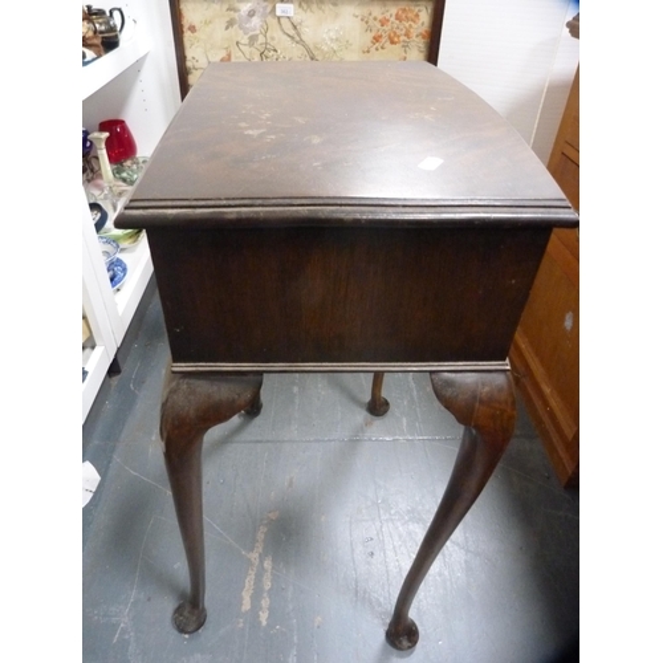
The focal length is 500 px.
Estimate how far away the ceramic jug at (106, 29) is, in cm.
117.3
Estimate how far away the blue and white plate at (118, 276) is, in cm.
130.3
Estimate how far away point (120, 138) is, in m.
1.474
